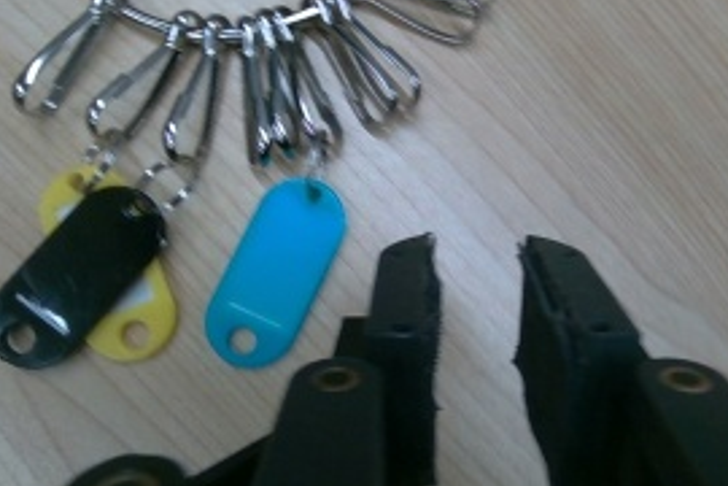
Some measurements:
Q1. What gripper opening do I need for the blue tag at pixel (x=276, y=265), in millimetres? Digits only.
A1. 22

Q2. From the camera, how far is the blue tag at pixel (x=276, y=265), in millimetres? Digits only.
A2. 140

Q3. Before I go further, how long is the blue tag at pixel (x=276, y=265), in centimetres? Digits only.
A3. 4.8

